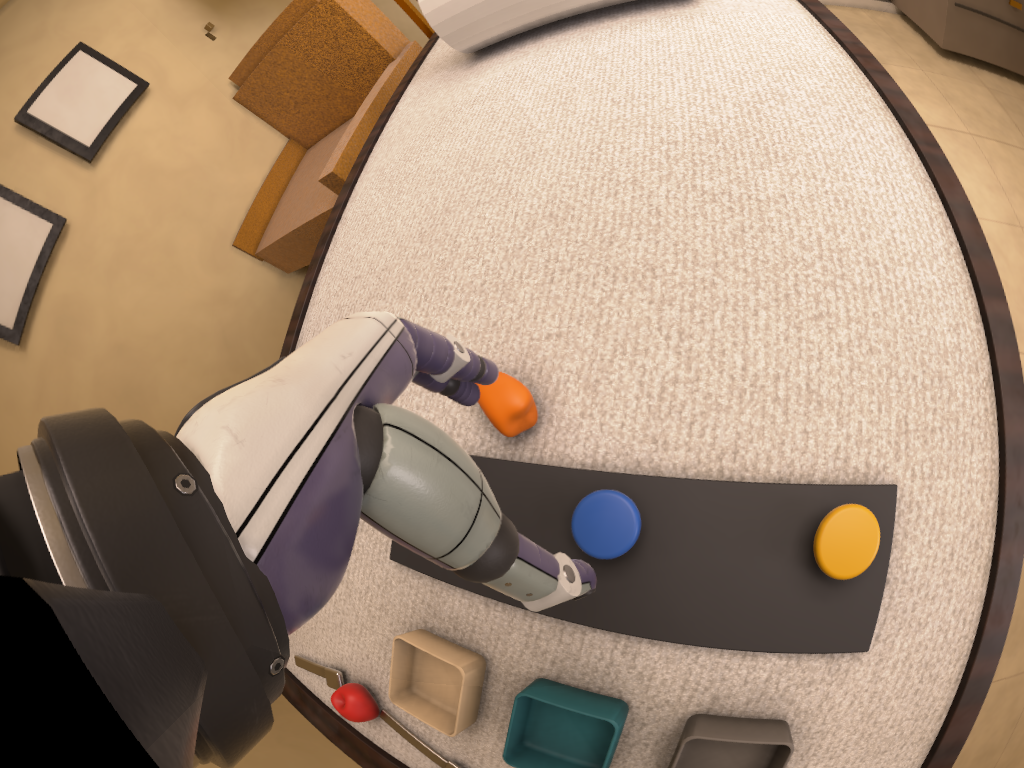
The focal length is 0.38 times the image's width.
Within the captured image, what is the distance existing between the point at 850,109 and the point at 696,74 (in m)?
0.216

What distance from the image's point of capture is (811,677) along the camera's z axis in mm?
170

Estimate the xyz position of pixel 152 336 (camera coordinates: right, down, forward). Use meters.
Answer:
(-1.610, -0.213, 1.187)

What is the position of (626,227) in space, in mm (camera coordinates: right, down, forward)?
(117, -160, 360)

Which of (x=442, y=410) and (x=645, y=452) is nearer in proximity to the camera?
(x=645, y=452)

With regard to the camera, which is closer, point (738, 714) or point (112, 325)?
point (738, 714)

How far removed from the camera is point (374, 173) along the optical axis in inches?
26.63

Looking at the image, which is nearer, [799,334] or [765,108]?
[799,334]

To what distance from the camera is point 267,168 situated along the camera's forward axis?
160.0cm

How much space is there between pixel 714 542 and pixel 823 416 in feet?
0.426

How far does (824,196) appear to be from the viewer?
0.849 feet

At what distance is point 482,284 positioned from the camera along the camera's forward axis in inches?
16.99

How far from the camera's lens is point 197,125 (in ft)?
3.848

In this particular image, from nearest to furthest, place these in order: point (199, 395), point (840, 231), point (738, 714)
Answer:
point (738, 714) → point (840, 231) → point (199, 395)

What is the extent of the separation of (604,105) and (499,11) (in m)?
0.386

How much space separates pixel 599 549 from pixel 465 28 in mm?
914

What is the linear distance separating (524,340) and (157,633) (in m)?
0.373

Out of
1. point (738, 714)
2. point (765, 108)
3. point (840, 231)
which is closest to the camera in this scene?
point (738, 714)

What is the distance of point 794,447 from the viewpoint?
236 mm

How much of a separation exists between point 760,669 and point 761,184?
437 millimetres

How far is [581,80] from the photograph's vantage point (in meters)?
0.466

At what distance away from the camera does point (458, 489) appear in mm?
86

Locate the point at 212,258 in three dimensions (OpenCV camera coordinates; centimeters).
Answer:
(-146.6, -61.4, 142.1)
